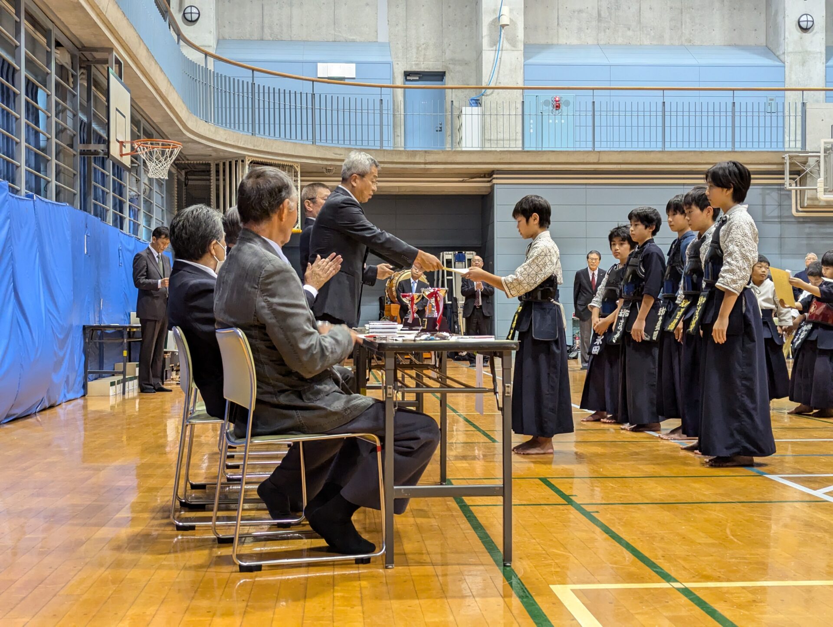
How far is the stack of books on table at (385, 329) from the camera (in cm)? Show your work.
Endpoints: (365, 326), (401, 327)
Real span ≈ 14.8 cm
Span in pixels = √((401 − 365)² + (327 − 326)²) = 36 px
Focal length ≈ 820 px
Depth = focal length × real span / span in pixels = 820 × 14.8 / 36 = 337.1 cm
